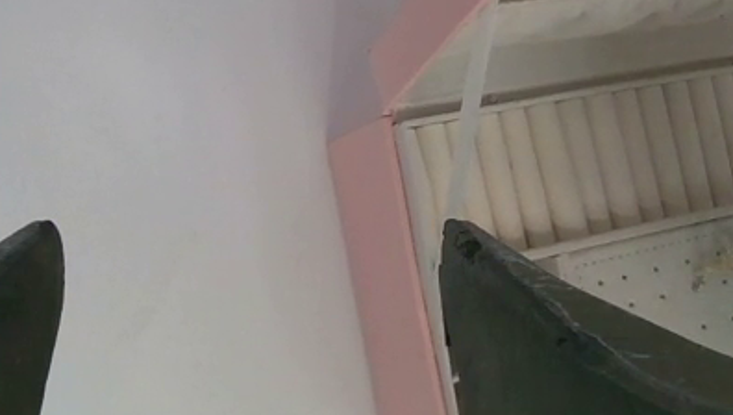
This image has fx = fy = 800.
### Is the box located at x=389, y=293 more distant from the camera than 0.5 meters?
Nope

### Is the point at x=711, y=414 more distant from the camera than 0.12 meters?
Nope

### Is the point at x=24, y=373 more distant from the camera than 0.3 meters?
Nope

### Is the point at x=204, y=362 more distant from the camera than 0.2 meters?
Yep

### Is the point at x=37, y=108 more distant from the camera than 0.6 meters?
Nope

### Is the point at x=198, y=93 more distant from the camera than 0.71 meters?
Nope

